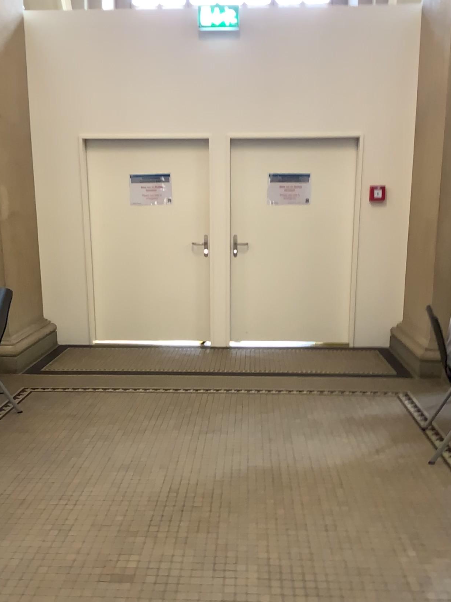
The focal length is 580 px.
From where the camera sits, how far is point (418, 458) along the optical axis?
3.20 m

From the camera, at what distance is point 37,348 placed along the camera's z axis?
4.97 meters

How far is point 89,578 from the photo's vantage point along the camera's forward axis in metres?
2.18

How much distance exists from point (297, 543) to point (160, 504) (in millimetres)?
691

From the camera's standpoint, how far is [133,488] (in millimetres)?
2888

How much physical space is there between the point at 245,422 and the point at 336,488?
3.29ft

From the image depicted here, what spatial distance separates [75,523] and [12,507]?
0.37 m

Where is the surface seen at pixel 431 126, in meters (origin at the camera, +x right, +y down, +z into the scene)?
(1.67, -1.41, 4.74)

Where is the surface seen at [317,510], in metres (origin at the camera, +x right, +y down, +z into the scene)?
(0.43, 0.97, 2.67)

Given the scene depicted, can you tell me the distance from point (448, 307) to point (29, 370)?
351 centimetres

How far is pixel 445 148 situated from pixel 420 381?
6.00 feet

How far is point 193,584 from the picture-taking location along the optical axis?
7.08ft

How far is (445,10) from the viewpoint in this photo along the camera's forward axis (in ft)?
14.6

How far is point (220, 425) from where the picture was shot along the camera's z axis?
374cm

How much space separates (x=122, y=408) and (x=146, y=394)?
0.32m

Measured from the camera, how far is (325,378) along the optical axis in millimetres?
4656

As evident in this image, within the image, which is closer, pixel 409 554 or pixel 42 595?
pixel 42 595

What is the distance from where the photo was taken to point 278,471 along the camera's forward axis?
10.0 feet

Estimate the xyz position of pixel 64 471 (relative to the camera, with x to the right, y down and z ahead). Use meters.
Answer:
(-0.86, 0.91, 3.07)
